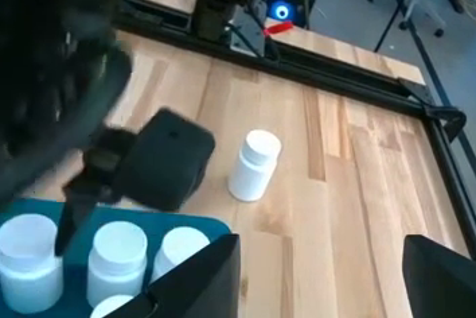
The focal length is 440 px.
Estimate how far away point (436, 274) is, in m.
0.091
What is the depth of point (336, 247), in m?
0.470
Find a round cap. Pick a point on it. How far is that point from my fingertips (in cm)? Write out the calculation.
Where the fingertips would meet: at (333, 258), depth ~ 10.9 cm
Round cap: at (261, 147), depth ~ 43.0 cm
Forward = object depth - fingertip depth = 43.0 - 10.9 = 32.1 cm
Right of the fingertips ~ -3.9 cm
Down from the fingertips ~ -5.3 cm
Distance = sqrt(forward**2 + right**2 + down**2) = sqrt(32.1**2 + (-3.9)**2 + (-5.3)**2) = 32.8 cm
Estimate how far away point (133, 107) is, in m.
0.514
